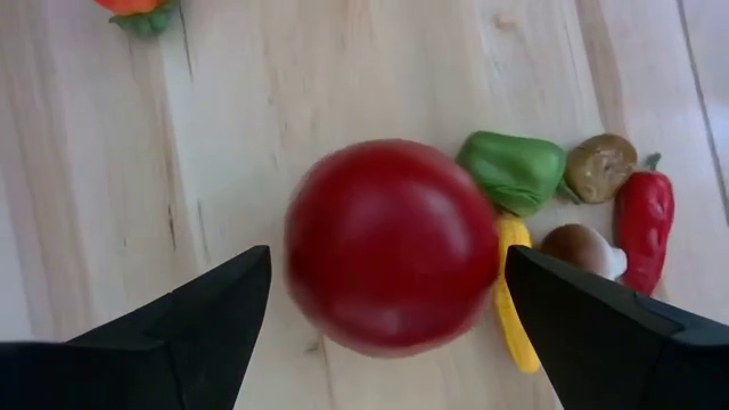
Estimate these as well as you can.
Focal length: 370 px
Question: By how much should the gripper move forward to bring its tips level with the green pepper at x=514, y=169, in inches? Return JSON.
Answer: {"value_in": 1.2}

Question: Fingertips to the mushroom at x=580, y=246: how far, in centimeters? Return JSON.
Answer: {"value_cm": 7.3}

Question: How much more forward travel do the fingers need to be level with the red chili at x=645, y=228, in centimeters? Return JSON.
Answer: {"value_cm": 3.4}

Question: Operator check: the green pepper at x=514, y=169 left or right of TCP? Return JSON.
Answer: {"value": "right"}

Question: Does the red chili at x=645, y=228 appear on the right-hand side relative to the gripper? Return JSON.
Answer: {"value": true}

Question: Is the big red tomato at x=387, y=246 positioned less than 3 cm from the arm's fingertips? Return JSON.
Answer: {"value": true}

